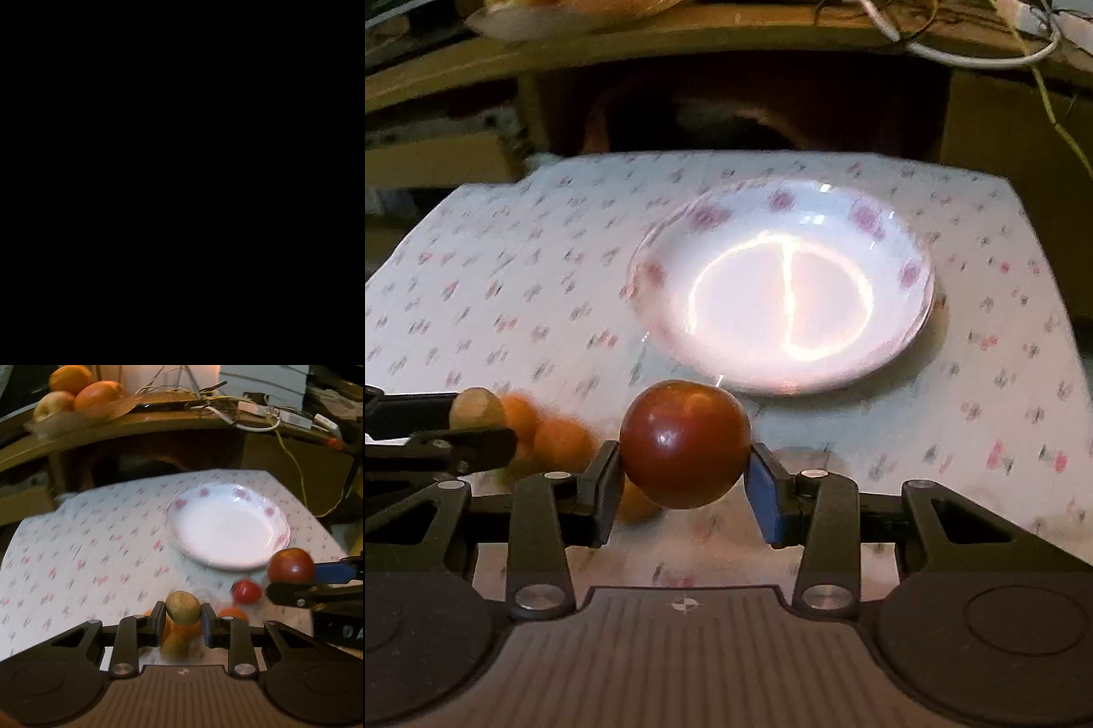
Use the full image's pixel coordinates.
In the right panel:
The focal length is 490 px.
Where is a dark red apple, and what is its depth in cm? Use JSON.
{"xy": [685, 442], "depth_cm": 12.2}
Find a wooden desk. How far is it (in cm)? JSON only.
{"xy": [750, 36], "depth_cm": 34.0}
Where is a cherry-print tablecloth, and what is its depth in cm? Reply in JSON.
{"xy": [526, 294], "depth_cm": 34.4}
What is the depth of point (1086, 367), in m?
0.52
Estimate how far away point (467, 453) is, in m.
0.15
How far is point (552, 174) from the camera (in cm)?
45.9
